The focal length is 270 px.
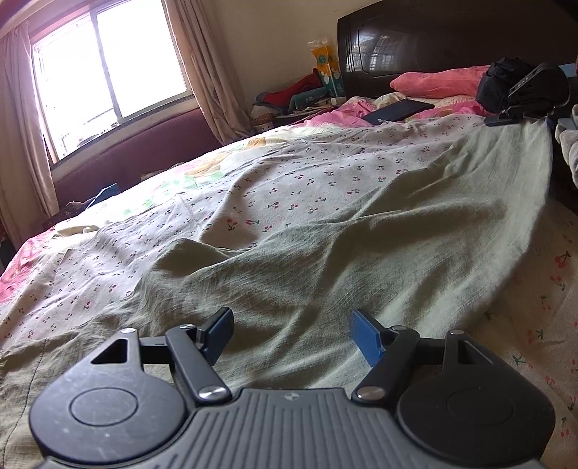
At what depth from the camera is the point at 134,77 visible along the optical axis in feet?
5.480

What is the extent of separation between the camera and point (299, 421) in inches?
2.01

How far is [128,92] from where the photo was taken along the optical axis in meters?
1.704

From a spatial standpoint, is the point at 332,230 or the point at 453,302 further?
the point at 332,230

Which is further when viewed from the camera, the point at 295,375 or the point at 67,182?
the point at 67,182

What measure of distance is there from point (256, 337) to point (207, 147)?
2.038 metres

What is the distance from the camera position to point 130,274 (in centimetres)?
31.1

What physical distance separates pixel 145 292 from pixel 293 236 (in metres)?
0.129

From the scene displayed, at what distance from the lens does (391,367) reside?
0.071 m

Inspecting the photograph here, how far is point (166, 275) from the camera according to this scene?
20.5cm

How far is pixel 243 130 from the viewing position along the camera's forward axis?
194.9cm

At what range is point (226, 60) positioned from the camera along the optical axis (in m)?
1.776

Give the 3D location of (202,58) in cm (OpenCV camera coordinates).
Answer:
(-68.5, -149.1, 161.5)

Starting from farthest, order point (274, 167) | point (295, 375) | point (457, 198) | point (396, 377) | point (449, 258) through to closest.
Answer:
point (274, 167) → point (457, 198) → point (449, 258) → point (295, 375) → point (396, 377)

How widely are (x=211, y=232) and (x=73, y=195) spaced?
2.056 metres

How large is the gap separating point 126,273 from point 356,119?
0.761m

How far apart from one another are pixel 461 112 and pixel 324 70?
1.326m

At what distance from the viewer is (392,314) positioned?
0.489ft

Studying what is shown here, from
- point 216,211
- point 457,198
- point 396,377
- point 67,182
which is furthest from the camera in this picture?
point 67,182

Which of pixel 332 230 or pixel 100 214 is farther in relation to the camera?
pixel 100 214

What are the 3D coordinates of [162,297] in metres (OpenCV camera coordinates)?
(-0.095, 0.034, 0.180)

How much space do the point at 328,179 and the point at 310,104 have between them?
57.35 inches

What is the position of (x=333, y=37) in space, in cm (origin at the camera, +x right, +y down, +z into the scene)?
(26.7, -134.4, 128.9)
